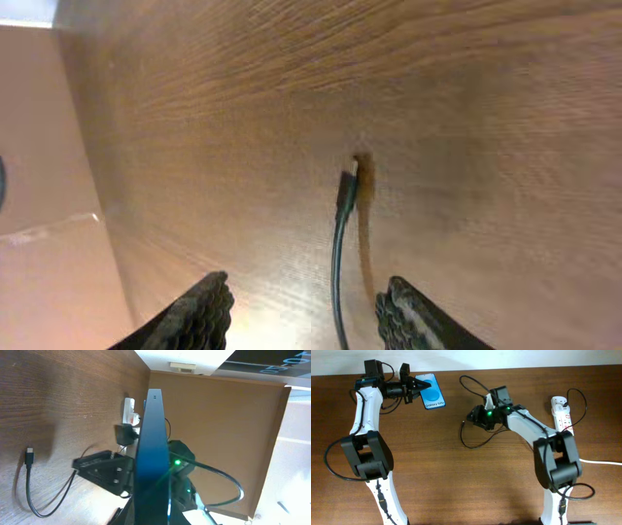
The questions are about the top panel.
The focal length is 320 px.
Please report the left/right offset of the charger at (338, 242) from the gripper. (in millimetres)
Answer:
16 mm right
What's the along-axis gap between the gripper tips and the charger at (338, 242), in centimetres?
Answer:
roughly 6.8 cm
